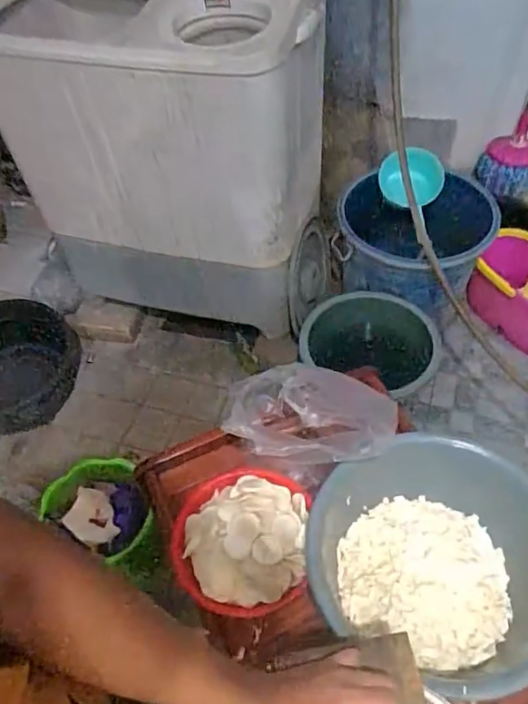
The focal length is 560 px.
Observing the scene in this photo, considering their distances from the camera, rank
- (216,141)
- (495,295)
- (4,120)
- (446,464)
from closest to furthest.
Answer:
(446,464), (216,141), (4,120), (495,295)

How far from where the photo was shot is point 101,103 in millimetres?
1154

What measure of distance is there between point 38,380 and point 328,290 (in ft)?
2.80

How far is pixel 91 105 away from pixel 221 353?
2.566ft

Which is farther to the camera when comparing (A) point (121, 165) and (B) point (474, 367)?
(B) point (474, 367)

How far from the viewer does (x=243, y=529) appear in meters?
0.72

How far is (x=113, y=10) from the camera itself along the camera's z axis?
1.40 m

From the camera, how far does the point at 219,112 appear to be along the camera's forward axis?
3.584 feet

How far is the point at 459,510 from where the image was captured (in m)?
0.78

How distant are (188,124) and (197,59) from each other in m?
0.17

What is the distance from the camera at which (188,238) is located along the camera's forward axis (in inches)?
55.38

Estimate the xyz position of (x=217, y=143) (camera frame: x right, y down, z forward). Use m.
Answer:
(-0.094, -0.423, 1.169)

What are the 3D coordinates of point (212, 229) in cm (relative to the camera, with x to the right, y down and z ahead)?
(-12.2, -29.3, 136.9)

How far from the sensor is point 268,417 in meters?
0.89

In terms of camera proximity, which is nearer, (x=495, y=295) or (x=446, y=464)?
(x=446, y=464)

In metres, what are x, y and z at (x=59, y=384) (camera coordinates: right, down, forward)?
(-0.572, 0.093, 1.583)

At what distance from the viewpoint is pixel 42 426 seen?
5.285 ft

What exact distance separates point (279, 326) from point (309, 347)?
0.23 m

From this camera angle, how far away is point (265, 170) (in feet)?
4.05

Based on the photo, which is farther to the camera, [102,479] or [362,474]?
[102,479]

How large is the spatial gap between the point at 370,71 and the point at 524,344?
93.4cm

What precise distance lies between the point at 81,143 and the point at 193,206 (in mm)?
277

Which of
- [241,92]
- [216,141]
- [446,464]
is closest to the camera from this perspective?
[446,464]
